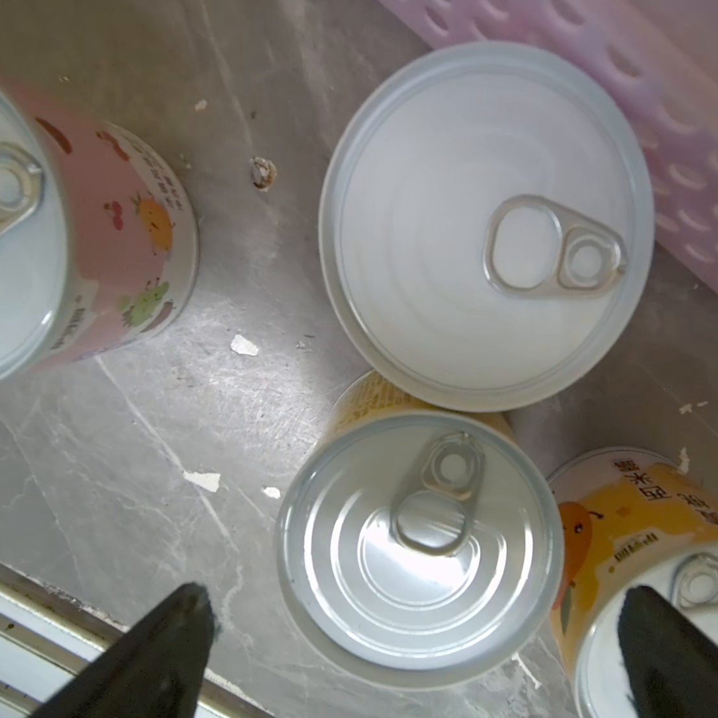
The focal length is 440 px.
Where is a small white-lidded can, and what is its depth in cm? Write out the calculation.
Pixel: (417, 537)
Endpoints: (285, 498), (557, 589)
Apparent span = √((557 - 285)² + (589 - 498)²) = 287 px
Actual span ≈ 7.6 cm
Distance = focal length × actual span / apparent span = 440 × 7.6 / 287 = 11.7 cm
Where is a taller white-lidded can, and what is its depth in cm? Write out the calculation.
Pixel: (486, 198)
Endpoints: (320, 237), (653, 216)
Apparent span = √((653 - 320)² + (237 - 216)²) = 334 px
Actual span ≈ 7.7 cm
Distance = focal length × actual span / apparent span = 440 × 7.7 / 334 = 10.1 cm
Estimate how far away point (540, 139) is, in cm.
9.8
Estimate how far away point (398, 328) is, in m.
0.106
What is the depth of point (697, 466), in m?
0.177
